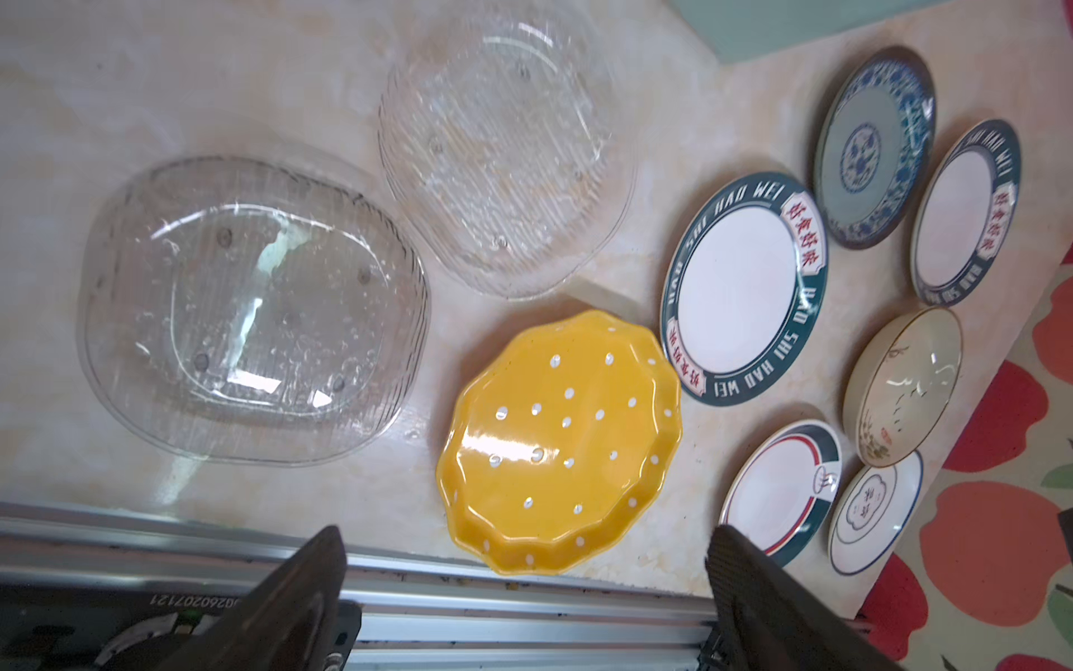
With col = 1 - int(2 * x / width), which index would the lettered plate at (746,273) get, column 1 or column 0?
column 0

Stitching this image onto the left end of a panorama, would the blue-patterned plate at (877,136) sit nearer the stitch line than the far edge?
yes

